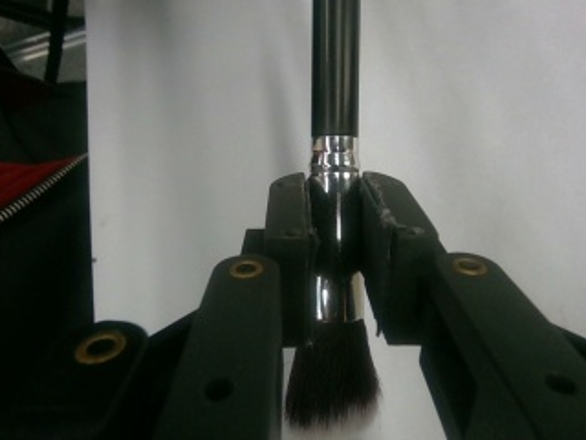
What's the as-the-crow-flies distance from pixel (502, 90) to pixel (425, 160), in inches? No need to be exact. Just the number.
2
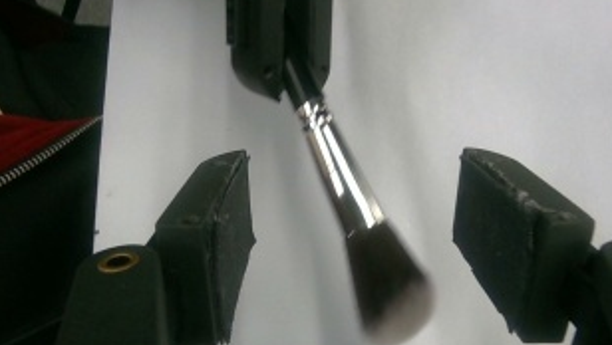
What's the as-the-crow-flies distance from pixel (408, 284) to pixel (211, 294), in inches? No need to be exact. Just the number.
3
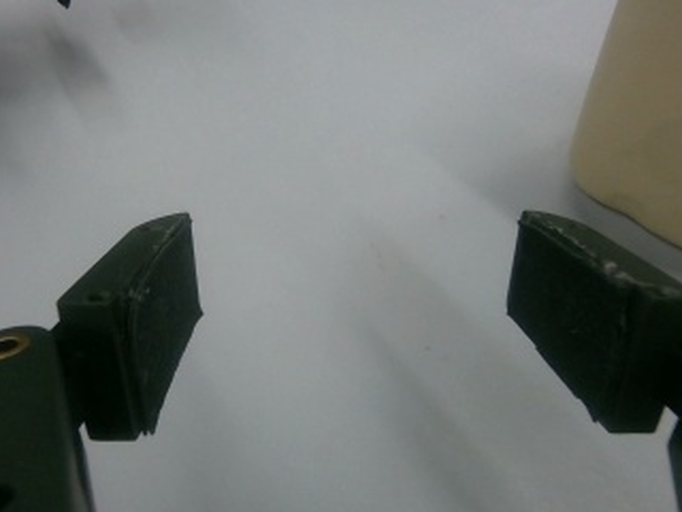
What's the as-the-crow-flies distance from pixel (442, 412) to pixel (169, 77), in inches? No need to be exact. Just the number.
10
